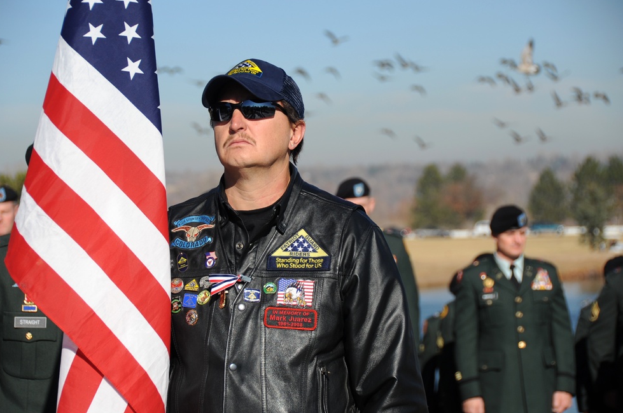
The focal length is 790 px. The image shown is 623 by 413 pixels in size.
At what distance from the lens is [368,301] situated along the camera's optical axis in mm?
2940

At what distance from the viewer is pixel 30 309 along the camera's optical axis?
509 cm

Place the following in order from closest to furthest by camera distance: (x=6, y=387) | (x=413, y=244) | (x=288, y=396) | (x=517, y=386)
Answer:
(x=288, y=396), (x=6, y=387), (x=517, y=386), (x=413, y=244)

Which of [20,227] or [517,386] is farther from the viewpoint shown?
[517,386]

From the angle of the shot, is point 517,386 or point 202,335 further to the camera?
point 517,386

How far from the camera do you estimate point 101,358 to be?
2.84 meters

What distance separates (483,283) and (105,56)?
199 inches

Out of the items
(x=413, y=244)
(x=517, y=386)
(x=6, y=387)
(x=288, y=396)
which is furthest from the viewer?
(x=413, y=244)

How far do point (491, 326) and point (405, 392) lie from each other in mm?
4563

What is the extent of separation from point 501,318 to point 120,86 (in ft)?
16.6

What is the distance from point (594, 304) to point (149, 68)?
551 cm

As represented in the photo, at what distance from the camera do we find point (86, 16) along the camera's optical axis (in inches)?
119

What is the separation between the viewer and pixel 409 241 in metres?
79.1

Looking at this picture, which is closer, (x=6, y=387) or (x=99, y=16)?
(x=99, y=16)

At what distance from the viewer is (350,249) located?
9.95 feet

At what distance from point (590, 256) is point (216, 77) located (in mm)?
47982

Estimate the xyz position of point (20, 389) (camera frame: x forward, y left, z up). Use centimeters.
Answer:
(500, 183, -115)

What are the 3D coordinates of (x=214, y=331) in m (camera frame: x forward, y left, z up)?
(2.97, 0.37, -0.47)

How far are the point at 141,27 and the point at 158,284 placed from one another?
100cm

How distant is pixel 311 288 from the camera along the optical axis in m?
2.98

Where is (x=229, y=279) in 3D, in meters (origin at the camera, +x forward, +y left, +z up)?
(2.99, 0.31, -0.28)

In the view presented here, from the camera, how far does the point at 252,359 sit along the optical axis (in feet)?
9.50

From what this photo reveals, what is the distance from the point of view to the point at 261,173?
3107mm
